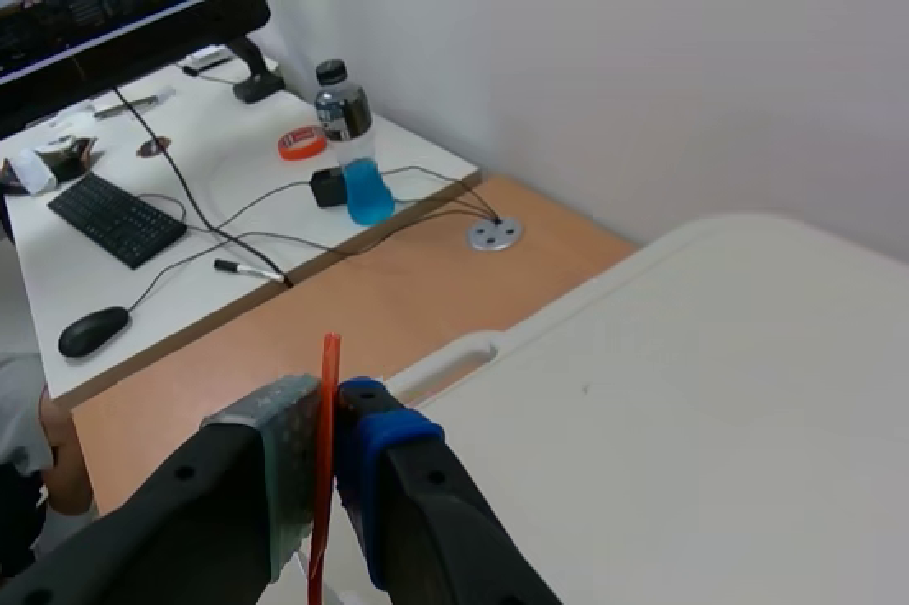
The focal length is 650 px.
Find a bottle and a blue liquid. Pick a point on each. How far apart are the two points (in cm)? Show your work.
Bottle: pixel (344, 112), depth ≈ 82.6 cm
Blue liquid: pixel (370, 201), depth ≈ 93.7 cm
Offset across the image ≈ 8.9 cm
Depth offset = 93.7 − 82.6 = 11.1 cm
Total distance = √(offset across the image² + depth offset²) = √(8.9² + 11.1²) = 14.2 cm
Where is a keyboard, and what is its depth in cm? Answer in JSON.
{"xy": [125, 226], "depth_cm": 109.4}
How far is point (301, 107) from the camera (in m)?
1.297
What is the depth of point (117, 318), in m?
0.910
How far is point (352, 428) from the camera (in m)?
0.113
